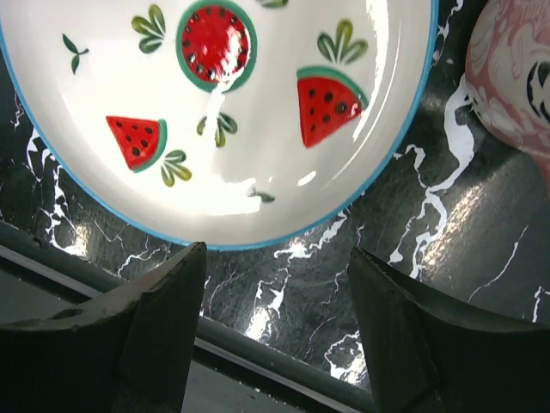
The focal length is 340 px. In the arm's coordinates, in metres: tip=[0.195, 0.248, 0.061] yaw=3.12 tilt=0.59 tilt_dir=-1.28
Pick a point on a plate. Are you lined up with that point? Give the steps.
Plate: at (226, 124)
Where the gripper would land: (288, 225)
Offset right in the picture ≈ -0.033 m
Offset up in the picture ≈ 0.053 m
Picture right, in the arm's axes = (cos(yaw), sin(yaw)) = (cos(3.12), sin(3.12)) = (-1.000, 0.022)
Picture up, in the arm's axes = (-sin(yaw), cos(yaw)) = (-0.022, -1.000)
Move = offset right · picture right + offset up · picture up = -0.033 · (-1.000, 0.022) + 0.053 · (-0.022, -1.000) = (0.032, -0.054) m
Target = tip + move = (0.195, 0.248) + (0.032, -0.054) = (0.227, 0.194) m
Distance to move = √(0.032² + (-0.054)²) = 0.063 m
Lined up (within 0.02 m)? 0.063 ≥ 0.02, so no
